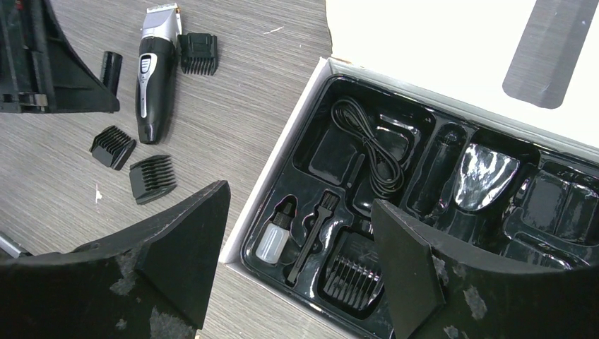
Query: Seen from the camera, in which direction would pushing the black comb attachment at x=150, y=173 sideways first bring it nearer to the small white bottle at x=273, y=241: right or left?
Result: right
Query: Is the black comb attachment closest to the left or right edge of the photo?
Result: left
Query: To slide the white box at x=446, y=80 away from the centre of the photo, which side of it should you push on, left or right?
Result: left
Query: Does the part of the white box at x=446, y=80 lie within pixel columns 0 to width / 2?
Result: no
